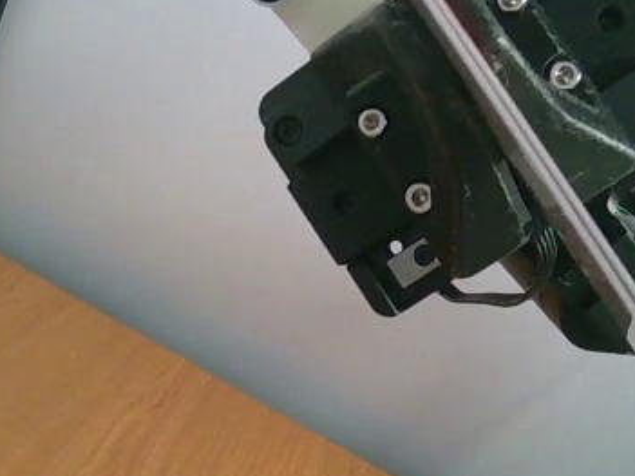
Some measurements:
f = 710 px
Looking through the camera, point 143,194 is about 0.809 m away.
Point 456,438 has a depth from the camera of 0.815 m.
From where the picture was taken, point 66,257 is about 0.846 m away.
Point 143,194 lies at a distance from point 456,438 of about 0.455 m.
